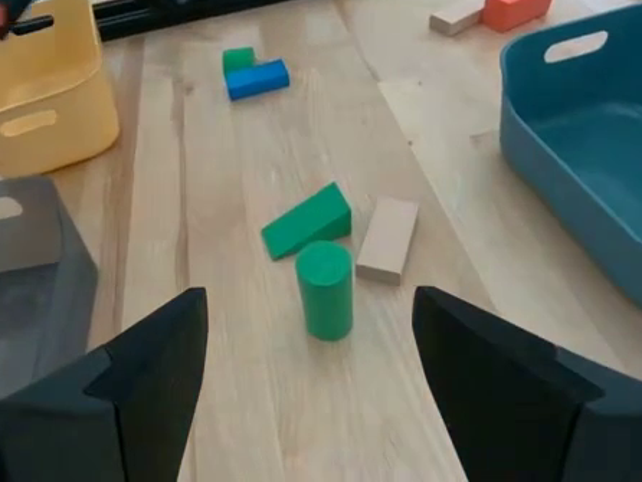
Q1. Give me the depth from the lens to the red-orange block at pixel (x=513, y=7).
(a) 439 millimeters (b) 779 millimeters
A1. (a) 439 millimeters

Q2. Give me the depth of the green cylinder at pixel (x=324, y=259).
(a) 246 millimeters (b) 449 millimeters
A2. (a) 246 millimeters

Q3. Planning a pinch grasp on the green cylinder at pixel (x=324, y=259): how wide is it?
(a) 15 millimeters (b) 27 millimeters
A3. (b) 27 millimeters

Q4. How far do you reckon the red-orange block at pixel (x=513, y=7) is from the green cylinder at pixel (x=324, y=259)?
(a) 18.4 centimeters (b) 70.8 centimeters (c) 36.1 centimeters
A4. (c) 36.1 centimeters

